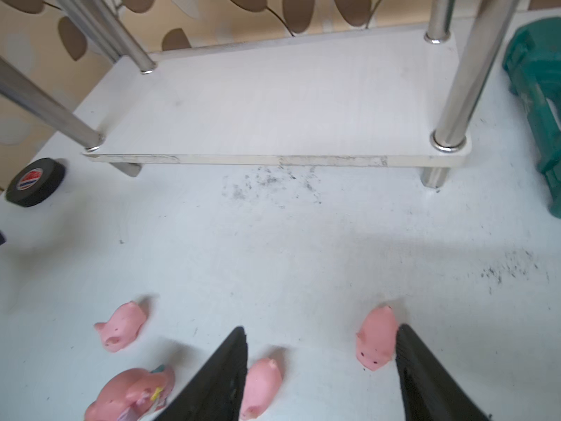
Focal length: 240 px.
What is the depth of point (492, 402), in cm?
18.9
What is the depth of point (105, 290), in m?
0.311
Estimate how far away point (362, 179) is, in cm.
31.5
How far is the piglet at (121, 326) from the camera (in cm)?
26.2
